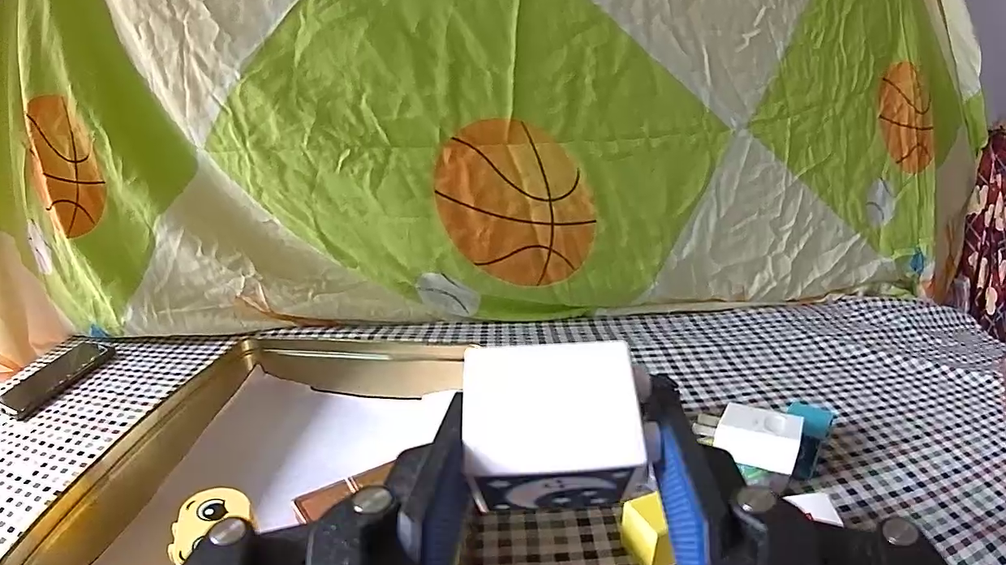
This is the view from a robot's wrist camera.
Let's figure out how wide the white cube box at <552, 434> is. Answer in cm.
Approximately 3.8cm.
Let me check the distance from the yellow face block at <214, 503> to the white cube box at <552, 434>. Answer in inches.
Approximately 7.4in.
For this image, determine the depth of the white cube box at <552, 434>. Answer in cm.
Approximately 9.8cm.
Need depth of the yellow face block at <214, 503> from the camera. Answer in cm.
Approximately 16.9cm.
